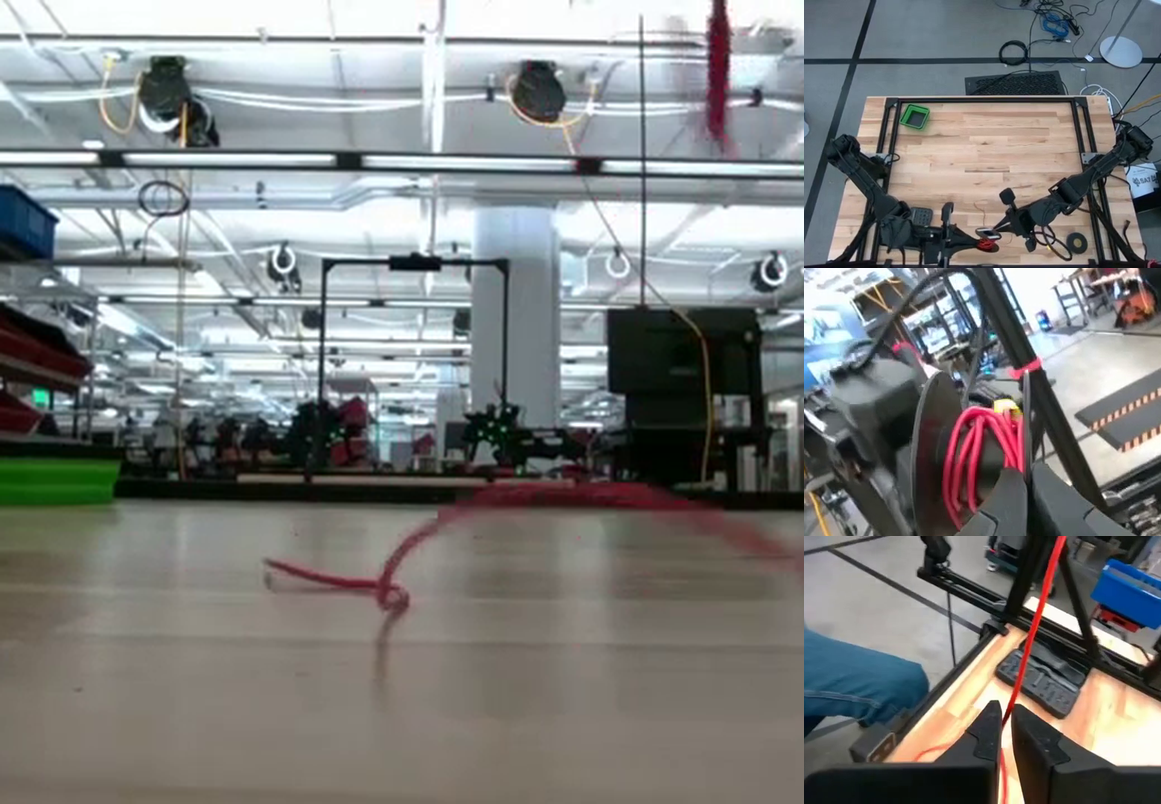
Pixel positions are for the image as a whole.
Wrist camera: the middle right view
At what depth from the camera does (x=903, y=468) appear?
0.27 meters

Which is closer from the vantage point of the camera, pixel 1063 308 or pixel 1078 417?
pixel 1078 417

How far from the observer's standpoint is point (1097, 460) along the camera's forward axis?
2169mm

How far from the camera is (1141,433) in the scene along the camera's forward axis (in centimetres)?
219.6

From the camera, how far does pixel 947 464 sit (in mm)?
134

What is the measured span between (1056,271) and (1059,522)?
6.06 metres

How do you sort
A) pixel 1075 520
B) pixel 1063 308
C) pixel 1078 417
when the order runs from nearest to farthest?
pixel 1075 520, pixel 1078 417, pixel 1063 308

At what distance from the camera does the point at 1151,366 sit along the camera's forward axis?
10.426 feet

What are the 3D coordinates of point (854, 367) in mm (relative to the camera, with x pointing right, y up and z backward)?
(-101, 27, -277)

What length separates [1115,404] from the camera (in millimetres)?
2782

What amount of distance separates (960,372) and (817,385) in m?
2.59

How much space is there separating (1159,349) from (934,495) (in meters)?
3.88

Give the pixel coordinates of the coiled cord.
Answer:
(977, 447)

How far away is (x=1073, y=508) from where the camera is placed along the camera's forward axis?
0.07m

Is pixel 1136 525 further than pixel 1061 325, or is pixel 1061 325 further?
pixel 1061 325

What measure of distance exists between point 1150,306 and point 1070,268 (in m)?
1.67

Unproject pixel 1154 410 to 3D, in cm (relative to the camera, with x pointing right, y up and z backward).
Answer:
(122.1, -6.4, -237.3)

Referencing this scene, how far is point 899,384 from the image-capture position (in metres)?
0.25
